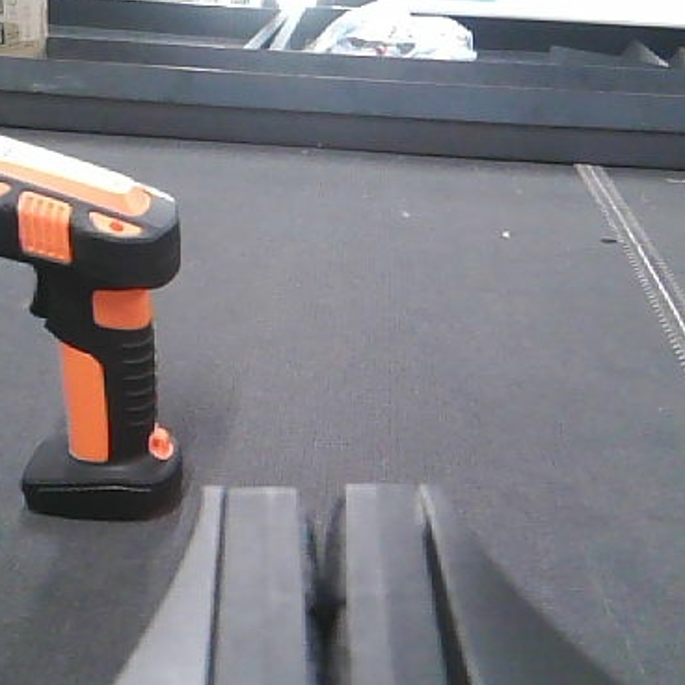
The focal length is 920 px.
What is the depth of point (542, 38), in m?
1.910
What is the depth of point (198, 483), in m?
0.486
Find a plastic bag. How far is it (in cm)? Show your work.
Position in the image: (376, 28)
Endpoints: (327, 26), (470, 34)
Apparent span = sqrt((470 - 327)^2 + (34 - 26)^2) = 143 px
True span ≈ 26.7 cm
Depth = focal length * true span / apparent span = 920 * 26.7 / 143 = 171.8 cm
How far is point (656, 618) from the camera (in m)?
0.415
